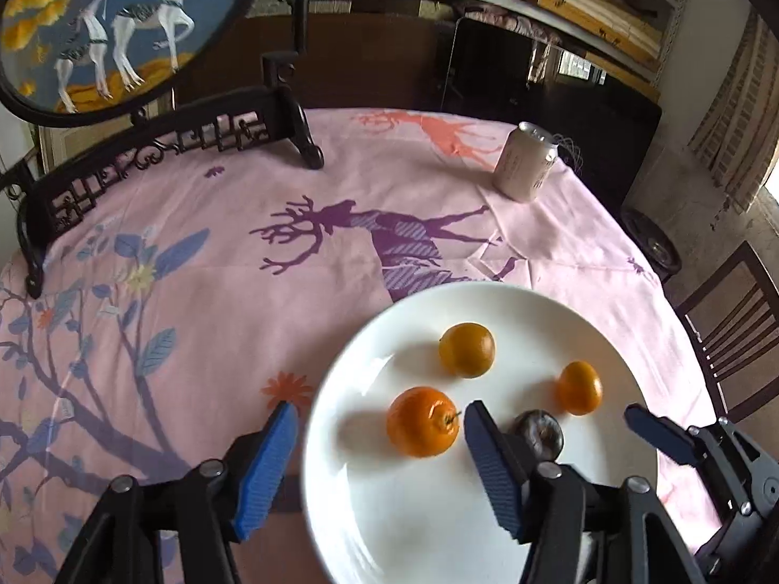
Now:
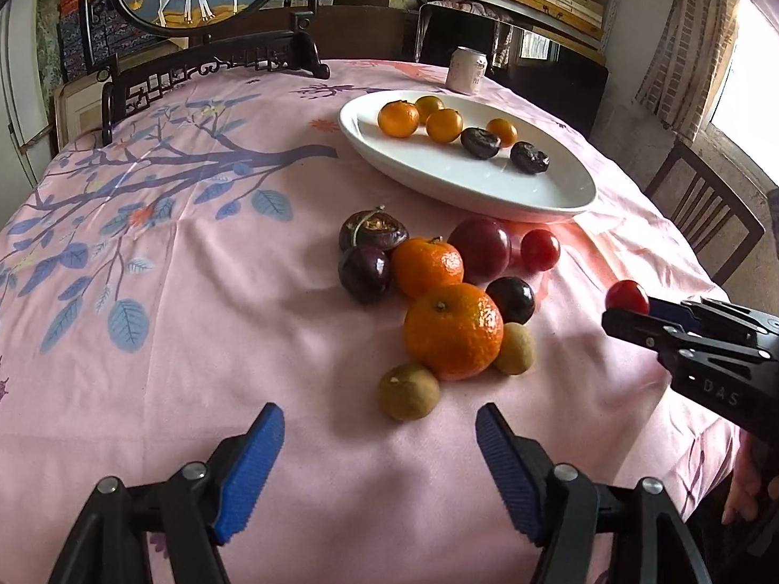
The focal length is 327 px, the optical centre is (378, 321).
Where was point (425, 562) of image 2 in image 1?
out of view
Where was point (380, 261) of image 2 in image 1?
out of view
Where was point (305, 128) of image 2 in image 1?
[260, 402]
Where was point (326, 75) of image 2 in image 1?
[319, 162]
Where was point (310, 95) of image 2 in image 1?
[278, 256]
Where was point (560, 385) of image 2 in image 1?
out of view
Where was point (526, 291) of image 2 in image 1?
out of view
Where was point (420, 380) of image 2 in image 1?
out of view
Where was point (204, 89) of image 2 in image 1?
[149, 188]
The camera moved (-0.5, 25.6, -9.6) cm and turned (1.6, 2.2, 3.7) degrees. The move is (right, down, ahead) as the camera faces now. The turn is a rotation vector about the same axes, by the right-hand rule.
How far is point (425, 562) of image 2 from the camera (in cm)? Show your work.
Match in image 1: out of view, so can't triangulate
Estimated depth ≈ 9.9 cm
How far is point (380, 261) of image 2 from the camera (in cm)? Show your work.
Match in image 1: out of view, so can't triangulate
Estimated depth ≈ 15.7 cm
